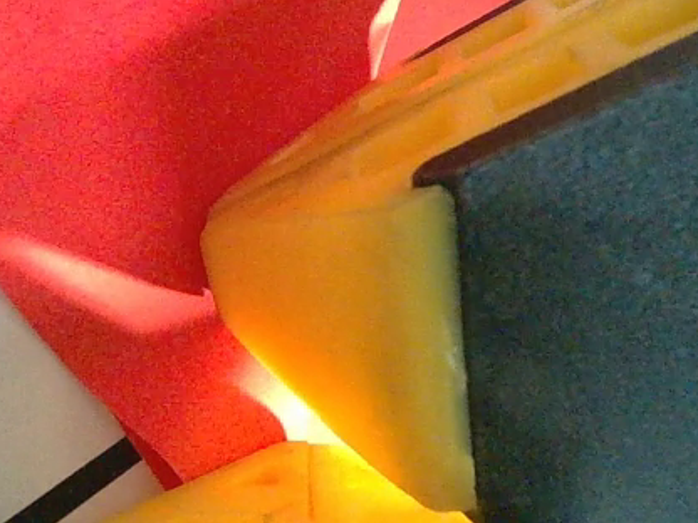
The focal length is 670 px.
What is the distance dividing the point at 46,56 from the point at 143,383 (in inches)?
1.53

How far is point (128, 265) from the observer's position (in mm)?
75

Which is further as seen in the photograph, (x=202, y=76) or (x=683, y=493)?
(x=202, y=76)

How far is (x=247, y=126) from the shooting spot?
0.09 meters

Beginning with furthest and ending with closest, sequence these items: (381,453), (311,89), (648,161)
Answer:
1. (311,89)
2. (381,453)
3. (648,161)

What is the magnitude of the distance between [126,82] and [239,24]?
0.02 meters

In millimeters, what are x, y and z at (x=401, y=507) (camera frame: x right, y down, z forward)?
(6, 27, 74)

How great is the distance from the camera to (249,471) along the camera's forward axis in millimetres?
81

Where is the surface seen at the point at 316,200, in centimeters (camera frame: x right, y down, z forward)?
(-0.3, -0.6, 6.1)

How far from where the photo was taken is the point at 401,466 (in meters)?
0.06

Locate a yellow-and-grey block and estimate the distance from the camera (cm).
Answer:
[344, 336], 6.2 cm

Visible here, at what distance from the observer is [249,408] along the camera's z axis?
0.09m

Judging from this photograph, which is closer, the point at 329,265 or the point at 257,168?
the point at 329,265

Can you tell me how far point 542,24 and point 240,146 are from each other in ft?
0.12

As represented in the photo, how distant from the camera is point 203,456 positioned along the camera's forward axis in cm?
8.5

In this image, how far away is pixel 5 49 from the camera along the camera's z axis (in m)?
0.07

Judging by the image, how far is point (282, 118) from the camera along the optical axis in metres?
0.09

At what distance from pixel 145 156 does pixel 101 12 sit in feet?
0.06
